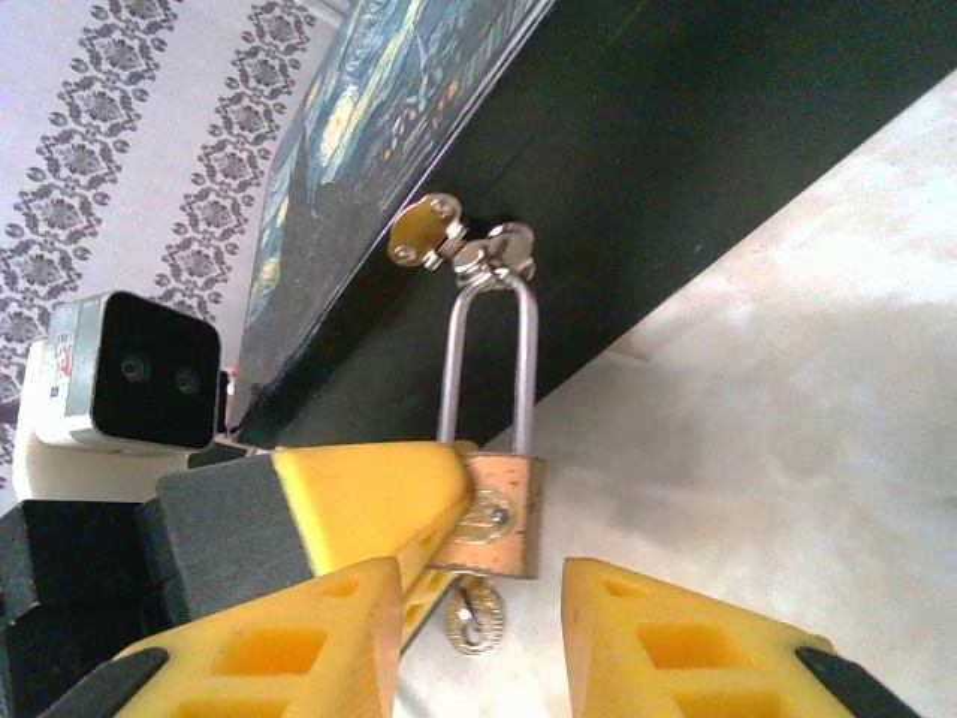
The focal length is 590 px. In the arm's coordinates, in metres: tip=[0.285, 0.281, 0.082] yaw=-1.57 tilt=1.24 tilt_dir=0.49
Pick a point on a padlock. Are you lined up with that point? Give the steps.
Padlock: at (497, 539)
Spot straight below the gripper: (744, 621)
Offset right in the picture ≈ -0.017 m
Offset up in the picture ≈ 0.013 m
Picture right, in the arm's axes = (cos(yaw), sin(yaw)) = (cos(-1.57), sin(-1.57)) = (0.001, -1.000)
Picture up, in the arm's axes = (-sin(yaw), cos(yaw)) = (1.000, 0.001)
Move = offset right × picture right + offset up × picture up = -0.017 × (0.001, -1.000) + 0.013 × (1.000, 0.001) = (0.013, 0.017) m
Goal = tip + move = (0.285, 0.281) + (0.013, 0.017) = (0.298, 0.298) m
Distance to move = √(0.013² + 0.017²) = 0.021 m
Lined up (within 0.02 m)? 0.021 ≥ 0.02, so no
